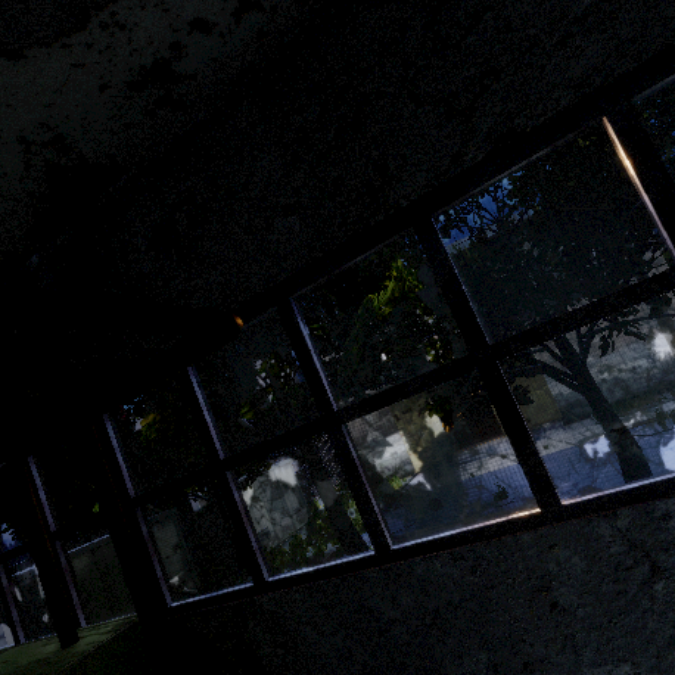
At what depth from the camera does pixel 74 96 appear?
376cm

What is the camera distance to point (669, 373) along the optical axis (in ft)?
72.9

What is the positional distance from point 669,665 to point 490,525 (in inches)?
50.8

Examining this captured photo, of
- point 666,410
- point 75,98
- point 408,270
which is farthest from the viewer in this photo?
point 666,410

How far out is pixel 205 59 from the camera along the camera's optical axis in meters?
4.01

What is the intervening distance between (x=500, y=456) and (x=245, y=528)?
794 inches

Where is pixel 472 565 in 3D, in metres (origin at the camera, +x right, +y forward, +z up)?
(0.99, 3.39, -1.69)

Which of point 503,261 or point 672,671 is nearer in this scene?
point 672,671

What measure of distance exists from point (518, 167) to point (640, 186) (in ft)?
2.43

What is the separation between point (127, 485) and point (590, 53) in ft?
17.4

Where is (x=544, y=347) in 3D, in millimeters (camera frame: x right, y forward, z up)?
(4002, 9530, -251)

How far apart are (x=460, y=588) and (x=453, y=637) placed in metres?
0.39

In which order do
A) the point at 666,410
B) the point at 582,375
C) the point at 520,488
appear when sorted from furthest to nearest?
the point at 666,410 → the point at 520,488 → the point at 582,375

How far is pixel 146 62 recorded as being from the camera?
3.78 m

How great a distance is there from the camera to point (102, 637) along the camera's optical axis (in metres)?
3.07

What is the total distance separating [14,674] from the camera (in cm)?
296

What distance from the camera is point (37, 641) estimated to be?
3.77 meters

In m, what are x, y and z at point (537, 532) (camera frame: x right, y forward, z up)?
(1.37, 3.24, -1.36)

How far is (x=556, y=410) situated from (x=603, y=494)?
22.7 metres

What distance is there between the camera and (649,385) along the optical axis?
2249 cm

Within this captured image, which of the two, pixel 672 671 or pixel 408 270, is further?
pixel 408 270

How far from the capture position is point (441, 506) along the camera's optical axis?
16245mm

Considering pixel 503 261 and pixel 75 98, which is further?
pixel 503 261
